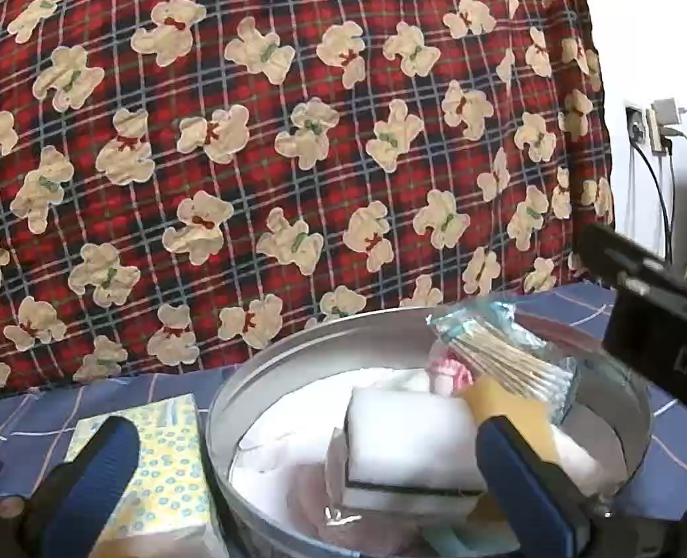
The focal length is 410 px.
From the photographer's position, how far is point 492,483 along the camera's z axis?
95mm

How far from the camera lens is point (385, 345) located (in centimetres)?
36.4

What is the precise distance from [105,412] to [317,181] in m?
0.324

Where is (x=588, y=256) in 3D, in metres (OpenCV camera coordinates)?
(0.092, -0.010, 0.132)

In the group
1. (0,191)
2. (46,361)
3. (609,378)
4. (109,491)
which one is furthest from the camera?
(46,361)

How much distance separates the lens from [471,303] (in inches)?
11.63

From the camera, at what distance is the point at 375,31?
0.407m

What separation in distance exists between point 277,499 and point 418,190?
14.54 inches

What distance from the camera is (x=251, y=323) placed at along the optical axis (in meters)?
0.441

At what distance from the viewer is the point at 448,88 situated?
45.0 centimetres

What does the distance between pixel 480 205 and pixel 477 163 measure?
0.054 metres

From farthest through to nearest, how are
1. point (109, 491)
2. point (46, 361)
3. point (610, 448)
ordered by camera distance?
point (46, 361) > point (610, 448) > point (109, 491)

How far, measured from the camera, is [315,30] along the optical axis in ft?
1.253

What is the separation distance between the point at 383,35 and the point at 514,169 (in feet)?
0.813

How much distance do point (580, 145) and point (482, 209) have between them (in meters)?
0.215

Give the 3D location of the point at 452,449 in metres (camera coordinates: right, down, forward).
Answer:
(0.045, 0.067, 0.148)

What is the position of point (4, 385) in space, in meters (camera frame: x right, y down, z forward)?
(-0.395, 0.120, 0.342)

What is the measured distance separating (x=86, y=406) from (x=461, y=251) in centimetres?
47.0

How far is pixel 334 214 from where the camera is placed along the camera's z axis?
0.446m

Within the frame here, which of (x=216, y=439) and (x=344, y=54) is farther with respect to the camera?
(x=344, y=54)

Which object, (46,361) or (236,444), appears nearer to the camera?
(236,444)

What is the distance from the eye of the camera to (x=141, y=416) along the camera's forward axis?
22.9 centimetres
